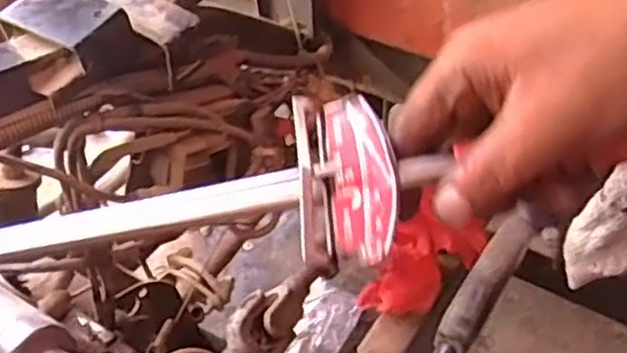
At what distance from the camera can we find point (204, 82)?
0.594 metres

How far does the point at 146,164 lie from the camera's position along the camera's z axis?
0.569 m

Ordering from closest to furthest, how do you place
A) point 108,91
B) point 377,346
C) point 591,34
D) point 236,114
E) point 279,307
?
point 591,34 < point 108,91 < point 236,114 < point 279,307 < point 377,346

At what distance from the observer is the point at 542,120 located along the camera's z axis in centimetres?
28.7

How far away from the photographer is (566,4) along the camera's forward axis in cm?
28.6

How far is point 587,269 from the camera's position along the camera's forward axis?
50.8 cm

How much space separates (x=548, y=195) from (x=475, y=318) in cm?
19.7

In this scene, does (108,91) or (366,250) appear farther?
(108,91)

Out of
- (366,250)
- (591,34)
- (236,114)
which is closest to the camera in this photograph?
(591,34)

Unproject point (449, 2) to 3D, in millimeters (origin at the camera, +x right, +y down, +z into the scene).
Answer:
(125, -160, 667)

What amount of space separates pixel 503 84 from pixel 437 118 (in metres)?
0.034

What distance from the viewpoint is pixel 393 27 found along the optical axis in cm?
71.5

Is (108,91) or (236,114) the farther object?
(236,114)

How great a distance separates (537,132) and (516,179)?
0.023m

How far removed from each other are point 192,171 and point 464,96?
0.304m

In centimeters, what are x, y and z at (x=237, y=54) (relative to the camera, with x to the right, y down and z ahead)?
(-6.7, -10.7, 64.0)

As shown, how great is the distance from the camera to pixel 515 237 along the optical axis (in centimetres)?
52.9

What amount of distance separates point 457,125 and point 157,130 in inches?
11.31

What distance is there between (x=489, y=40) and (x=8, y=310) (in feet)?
1.421

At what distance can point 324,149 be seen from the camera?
0.351 m

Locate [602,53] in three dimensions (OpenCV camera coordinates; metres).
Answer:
(0.113, -0.048, 0.283)

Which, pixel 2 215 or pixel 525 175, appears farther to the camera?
pixel 2 215

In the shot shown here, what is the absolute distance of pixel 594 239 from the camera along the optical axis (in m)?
0.493
